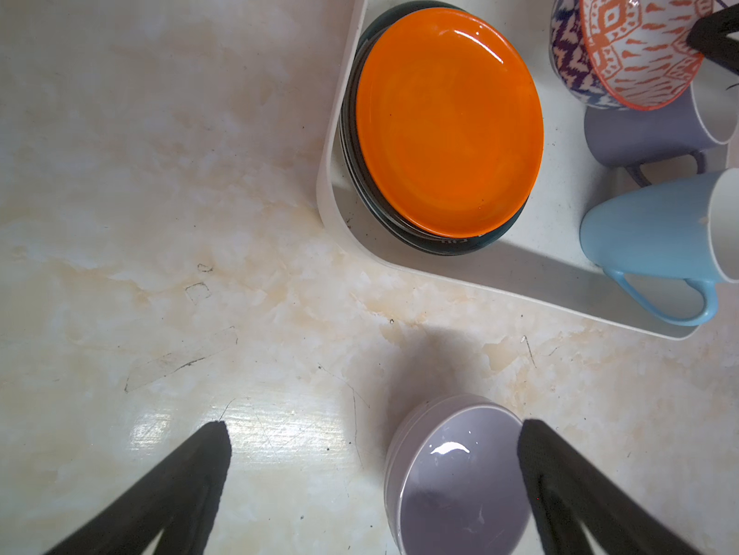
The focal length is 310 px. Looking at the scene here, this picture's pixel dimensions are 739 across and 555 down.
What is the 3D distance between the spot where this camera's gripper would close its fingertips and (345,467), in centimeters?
17.8

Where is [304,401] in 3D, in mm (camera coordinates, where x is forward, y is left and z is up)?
(234, 49, -86)

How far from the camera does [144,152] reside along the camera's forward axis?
19.2 cm

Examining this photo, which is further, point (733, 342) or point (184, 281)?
point (733, 342)

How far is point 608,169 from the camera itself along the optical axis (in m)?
0.339

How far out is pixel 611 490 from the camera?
6.8cm

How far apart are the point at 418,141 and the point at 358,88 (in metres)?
0.055

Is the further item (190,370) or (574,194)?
(574,194)

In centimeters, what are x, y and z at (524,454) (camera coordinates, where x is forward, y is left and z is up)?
(9.9, -4.9, -5.2)

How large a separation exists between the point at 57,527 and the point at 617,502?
27.9 centimetres

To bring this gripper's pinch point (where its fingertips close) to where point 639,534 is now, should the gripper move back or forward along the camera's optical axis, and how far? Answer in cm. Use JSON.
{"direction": "back", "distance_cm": 3.7}

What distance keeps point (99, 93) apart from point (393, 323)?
0.241m

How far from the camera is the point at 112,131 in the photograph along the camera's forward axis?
0.186m

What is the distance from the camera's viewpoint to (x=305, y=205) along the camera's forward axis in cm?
22.8

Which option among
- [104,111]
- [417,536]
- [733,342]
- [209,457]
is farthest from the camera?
[733,342]

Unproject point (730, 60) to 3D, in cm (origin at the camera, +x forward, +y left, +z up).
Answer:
(19.9, -23.7, 13.3)

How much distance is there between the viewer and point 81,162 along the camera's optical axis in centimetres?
18.1

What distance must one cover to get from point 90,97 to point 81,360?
5.77 inches

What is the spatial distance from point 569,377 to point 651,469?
7.30 inches

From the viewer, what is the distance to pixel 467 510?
0.838 feet

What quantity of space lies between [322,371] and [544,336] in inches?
8.96

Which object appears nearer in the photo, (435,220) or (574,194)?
(435,220)

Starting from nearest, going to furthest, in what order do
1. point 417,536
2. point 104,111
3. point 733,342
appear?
point 104,111 → point 417,536 → point 733,342

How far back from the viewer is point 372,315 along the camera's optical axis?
25.1 centimetres

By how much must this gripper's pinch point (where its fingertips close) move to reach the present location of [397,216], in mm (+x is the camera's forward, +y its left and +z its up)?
(114, -20, 87)

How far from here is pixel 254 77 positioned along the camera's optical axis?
212 mm

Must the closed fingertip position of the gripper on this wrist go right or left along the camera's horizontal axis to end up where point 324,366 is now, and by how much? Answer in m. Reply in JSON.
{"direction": "left", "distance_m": 0.033}
